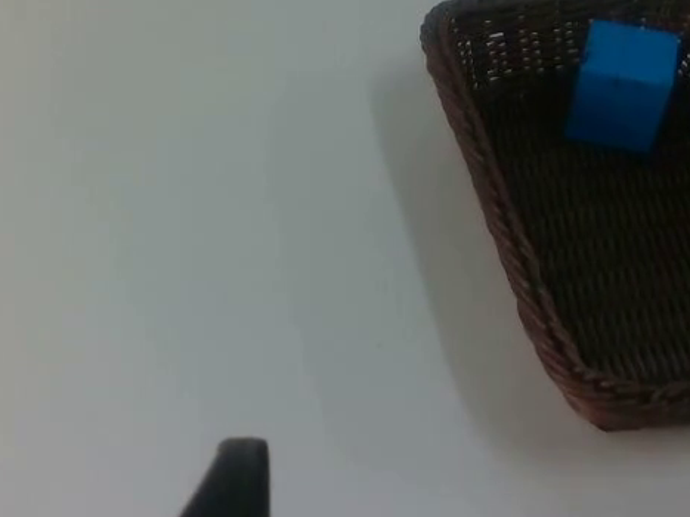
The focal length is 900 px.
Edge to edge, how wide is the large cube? About 0.050 metres across.
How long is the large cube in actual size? I'd guess 0.071 metres.
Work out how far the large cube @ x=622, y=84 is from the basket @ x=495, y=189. approx 0.113 metres
